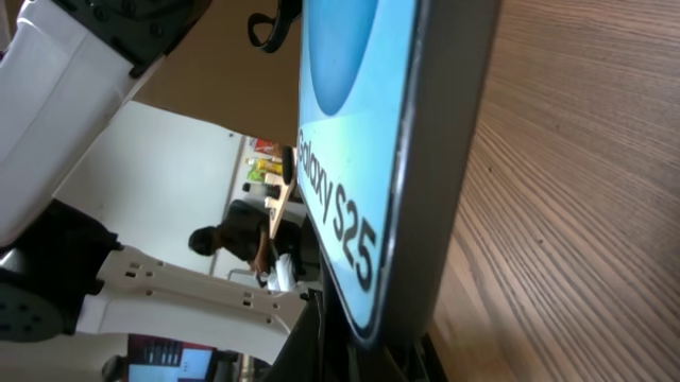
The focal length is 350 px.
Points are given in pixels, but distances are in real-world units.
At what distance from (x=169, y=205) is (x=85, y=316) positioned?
2683mm

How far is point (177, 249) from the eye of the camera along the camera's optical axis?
2849 mm

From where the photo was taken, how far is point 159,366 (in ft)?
4.99

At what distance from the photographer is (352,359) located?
6.3 cm

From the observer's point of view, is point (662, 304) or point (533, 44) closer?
point (662, 304)

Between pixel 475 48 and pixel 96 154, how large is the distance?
10.094 feet

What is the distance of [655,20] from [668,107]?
0.07m

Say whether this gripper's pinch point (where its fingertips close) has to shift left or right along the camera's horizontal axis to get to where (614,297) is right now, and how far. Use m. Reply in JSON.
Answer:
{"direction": "right", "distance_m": 0.195}

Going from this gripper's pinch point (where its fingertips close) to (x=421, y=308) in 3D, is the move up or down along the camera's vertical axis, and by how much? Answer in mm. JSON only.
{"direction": "up", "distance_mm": 21}

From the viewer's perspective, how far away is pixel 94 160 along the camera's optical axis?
253.6cm

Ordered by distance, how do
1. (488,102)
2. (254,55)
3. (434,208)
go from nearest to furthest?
(434,208) → (488,102) → (254,55)

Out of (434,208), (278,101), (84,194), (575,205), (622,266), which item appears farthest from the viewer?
(84,194)

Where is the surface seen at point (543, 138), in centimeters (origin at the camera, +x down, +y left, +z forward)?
(-4.9, -19.6, 32.4)

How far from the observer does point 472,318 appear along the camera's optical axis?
1.185 ft

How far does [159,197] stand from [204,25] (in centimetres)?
235.8

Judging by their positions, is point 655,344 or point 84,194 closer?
point 655,344

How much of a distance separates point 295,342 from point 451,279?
1.235 ft

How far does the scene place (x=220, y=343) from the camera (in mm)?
329

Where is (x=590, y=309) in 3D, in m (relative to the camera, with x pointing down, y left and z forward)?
(0.089, -0.188, 0.253)

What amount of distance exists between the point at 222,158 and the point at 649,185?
270.5 cm

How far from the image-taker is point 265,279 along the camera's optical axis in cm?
289.8

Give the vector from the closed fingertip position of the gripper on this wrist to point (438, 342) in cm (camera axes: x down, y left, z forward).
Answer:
(14.5, -12.0, 31.0)

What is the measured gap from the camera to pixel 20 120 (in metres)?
0.19

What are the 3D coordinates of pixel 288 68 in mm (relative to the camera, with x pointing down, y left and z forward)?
(-251, 100, 710)

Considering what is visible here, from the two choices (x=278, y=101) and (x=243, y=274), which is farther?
(x=243, y=274)

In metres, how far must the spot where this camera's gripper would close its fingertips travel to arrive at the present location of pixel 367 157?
0.07

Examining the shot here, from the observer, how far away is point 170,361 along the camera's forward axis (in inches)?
60.07
